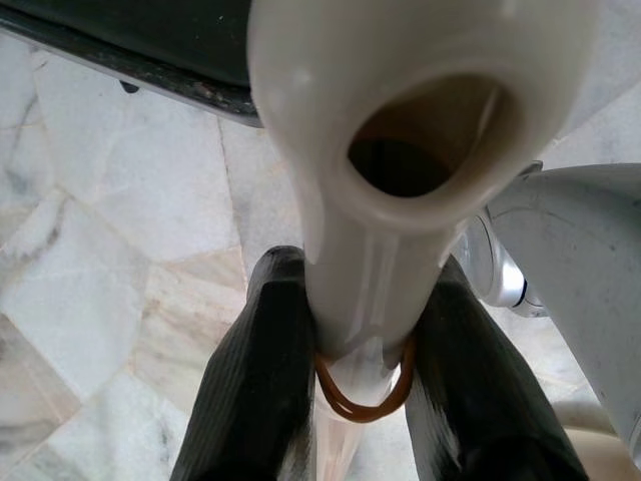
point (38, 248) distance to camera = 78.8 centimetres.
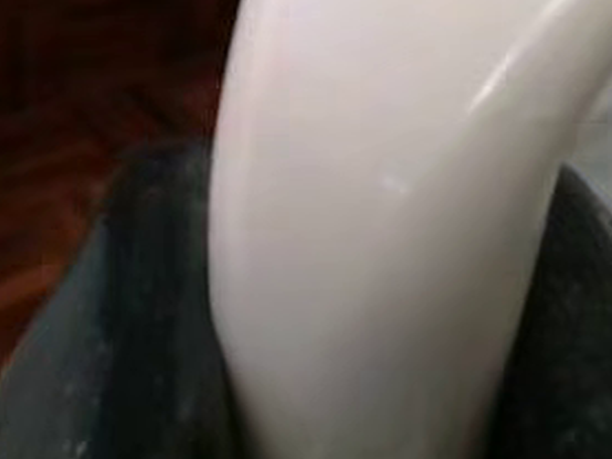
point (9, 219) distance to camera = 82.6 centimetres.
